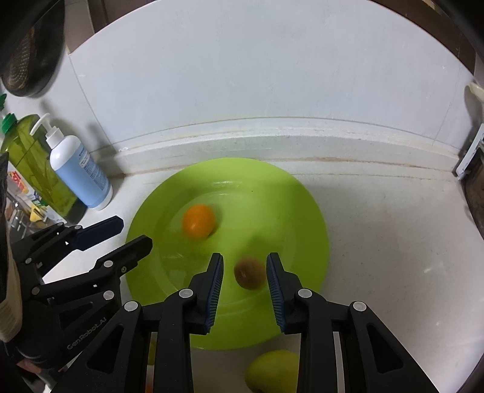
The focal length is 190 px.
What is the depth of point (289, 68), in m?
0.160
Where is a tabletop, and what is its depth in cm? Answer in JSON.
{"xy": [393, 242], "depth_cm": 16.9}
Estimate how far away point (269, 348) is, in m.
0.130
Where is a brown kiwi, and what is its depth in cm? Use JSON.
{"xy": [250, 273], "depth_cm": 13.3}
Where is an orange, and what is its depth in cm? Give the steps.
Position in the image: (198, 221)
Opposite edges: (195, 204), (202, 239)
Span in pixels = sqrt((202 - 195)**2 + (239 - 204)**2) = 36 px
True span ~ 3.6 cm
Distance from the camera = focal length * true span / span in pixels = 190 * 3.6 / 36 = 19.0 cm
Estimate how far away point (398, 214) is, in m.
0.188
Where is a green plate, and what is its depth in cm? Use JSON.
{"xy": [305, 212], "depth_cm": 18.6}
